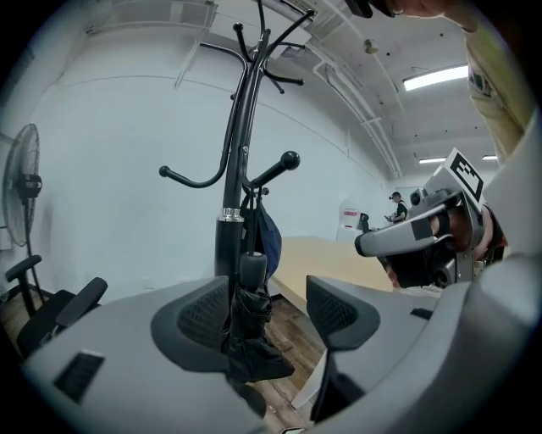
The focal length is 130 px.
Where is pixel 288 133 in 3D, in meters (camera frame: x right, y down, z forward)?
(0.209, -1.041, 1.461)

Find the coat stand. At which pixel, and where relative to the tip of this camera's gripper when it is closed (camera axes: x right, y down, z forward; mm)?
(240, 127), offset (-68, -223, 105)

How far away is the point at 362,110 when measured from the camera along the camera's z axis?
5.898 ft

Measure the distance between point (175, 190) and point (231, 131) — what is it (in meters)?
0.94

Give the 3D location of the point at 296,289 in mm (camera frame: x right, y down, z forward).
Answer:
(86, 258, 402)

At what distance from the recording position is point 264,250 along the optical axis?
0.27 m

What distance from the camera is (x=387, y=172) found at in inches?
161.75

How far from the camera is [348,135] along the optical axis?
2.34 m

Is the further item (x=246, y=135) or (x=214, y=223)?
(x=214, y=223)

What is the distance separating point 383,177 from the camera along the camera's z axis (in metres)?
3.87

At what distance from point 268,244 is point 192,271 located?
41.01 inches

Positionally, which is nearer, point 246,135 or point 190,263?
point 246,135

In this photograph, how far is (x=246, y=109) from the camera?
218 mm

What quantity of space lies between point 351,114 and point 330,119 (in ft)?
2.27

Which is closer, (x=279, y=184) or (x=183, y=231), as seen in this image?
(x=183, y=231)

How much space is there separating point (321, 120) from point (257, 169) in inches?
63.33

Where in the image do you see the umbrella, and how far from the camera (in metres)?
(246, 319), 0.173 metres

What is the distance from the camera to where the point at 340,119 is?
212.9cm

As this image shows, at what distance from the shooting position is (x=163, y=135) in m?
0.76
